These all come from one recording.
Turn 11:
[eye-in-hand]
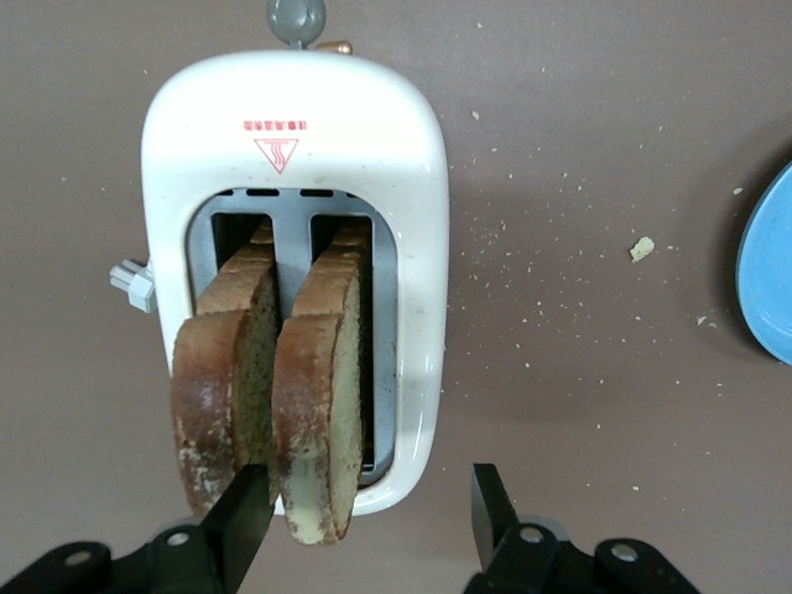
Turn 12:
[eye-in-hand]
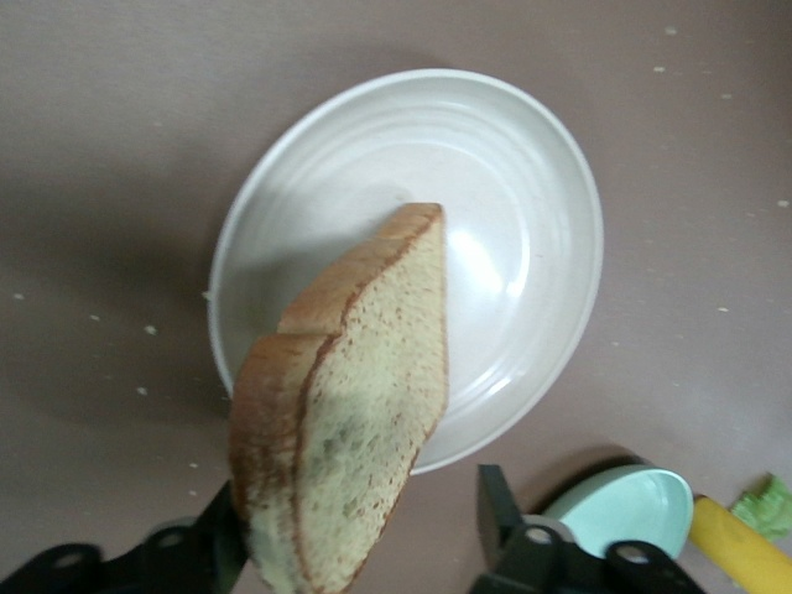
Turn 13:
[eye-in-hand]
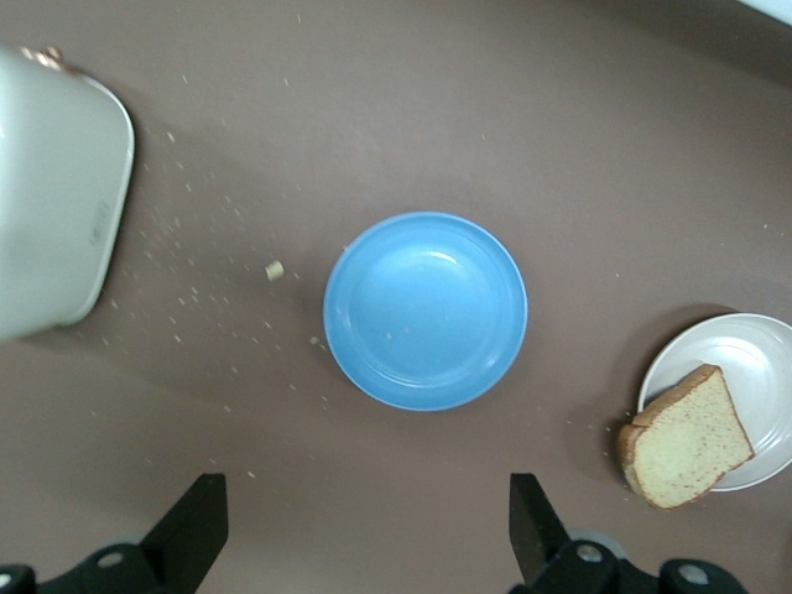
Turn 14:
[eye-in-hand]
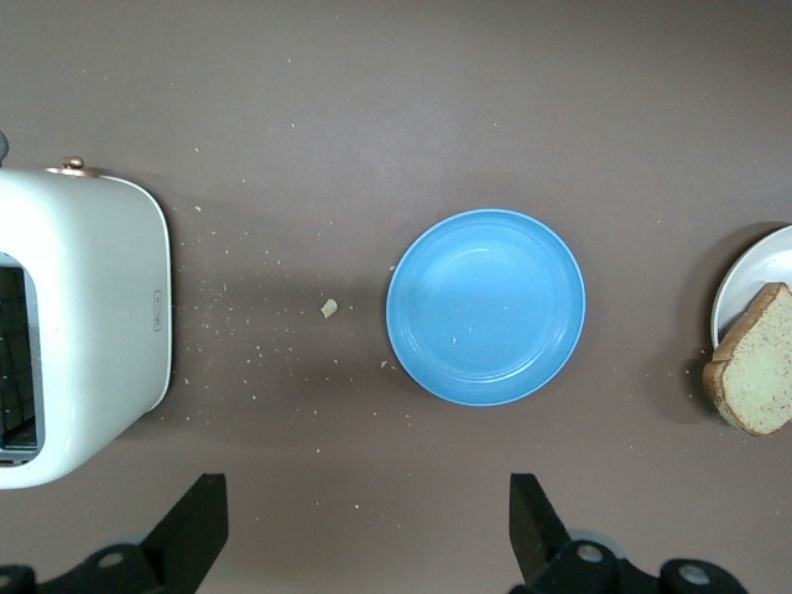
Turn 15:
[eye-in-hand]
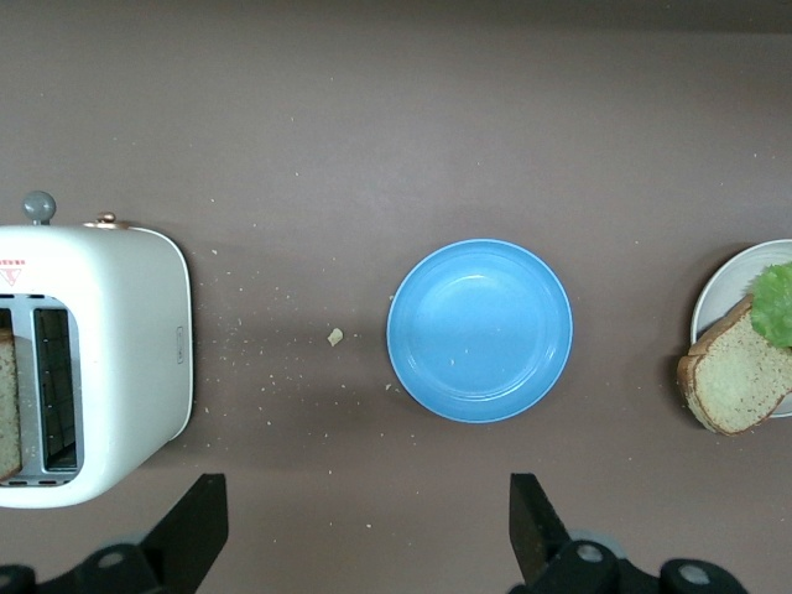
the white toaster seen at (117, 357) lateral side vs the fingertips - Left
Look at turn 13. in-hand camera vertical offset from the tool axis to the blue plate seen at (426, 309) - 26 mm up
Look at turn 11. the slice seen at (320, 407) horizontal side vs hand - Left
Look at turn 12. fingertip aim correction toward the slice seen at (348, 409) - 4 mm to the left / 34 mm up
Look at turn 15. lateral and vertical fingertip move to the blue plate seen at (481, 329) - 98 mm to the right / 1 mm up
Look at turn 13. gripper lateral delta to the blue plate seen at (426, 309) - 36 mm to the right
